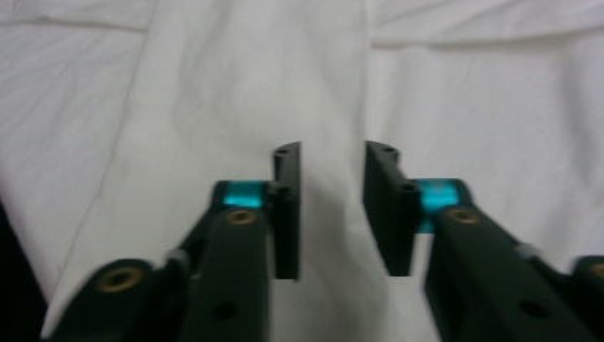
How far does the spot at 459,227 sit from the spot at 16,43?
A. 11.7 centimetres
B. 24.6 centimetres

B

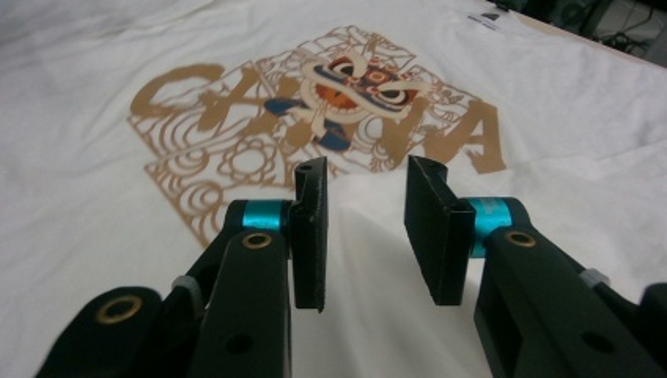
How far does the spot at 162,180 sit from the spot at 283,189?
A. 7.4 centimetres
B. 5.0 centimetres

A

